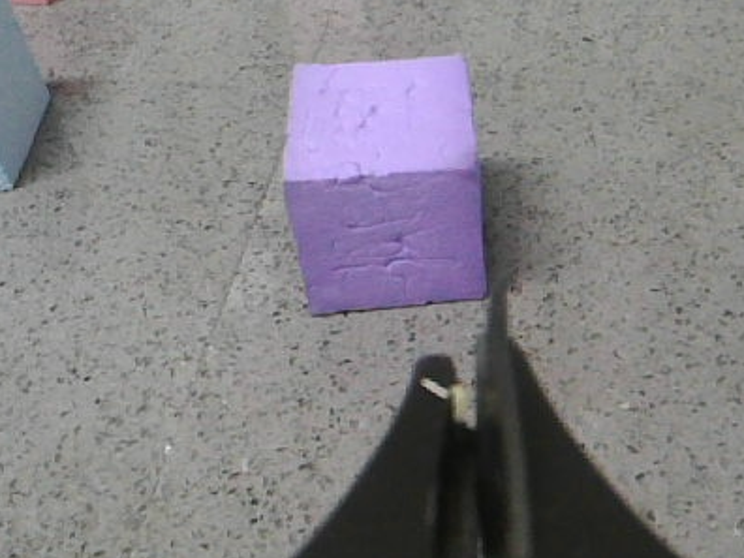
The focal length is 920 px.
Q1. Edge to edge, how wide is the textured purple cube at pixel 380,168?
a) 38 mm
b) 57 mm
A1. b) 57 mm

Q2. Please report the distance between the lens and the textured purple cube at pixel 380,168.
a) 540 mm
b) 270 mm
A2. b) 270 mm

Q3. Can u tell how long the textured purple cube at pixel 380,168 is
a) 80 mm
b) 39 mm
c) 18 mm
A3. a) 80 mm

